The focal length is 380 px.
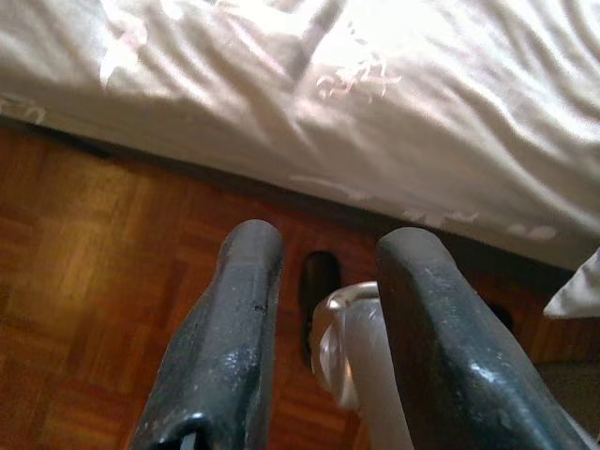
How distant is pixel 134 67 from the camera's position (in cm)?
25.1

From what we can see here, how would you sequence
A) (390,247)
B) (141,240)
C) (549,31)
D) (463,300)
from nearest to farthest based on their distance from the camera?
(463,300) → (390,247) → (549,31) → (141,240)

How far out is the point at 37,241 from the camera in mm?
686

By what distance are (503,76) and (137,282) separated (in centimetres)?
65.3

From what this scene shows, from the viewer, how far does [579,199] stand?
0.248 metres

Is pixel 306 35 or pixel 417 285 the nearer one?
pixel 417 285

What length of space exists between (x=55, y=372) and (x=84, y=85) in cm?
63.7

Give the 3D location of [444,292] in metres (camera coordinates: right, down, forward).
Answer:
(0.025, 0.012, 0.068)

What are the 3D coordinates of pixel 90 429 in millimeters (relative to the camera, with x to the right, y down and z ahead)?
(-396, 376, 683)

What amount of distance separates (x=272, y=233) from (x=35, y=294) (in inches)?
30.66

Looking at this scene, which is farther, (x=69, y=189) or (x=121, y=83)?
(x=69, y=189)

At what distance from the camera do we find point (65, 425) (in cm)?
68.3

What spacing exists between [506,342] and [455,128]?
0.210 m

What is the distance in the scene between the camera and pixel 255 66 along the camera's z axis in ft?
0.802

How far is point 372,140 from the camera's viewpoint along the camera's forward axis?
0.251 meters

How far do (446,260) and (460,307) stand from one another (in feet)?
0.055

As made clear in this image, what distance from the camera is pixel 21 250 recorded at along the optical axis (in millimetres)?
686

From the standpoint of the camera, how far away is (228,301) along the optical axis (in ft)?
0.215

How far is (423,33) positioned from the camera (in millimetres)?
240

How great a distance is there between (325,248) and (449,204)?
42.9 centimetres

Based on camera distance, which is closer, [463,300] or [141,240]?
[463,300]

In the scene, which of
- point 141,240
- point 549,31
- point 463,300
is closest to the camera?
point 463,300

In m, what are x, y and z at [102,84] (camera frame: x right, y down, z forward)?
(-0.140, -0.097, 0.256)
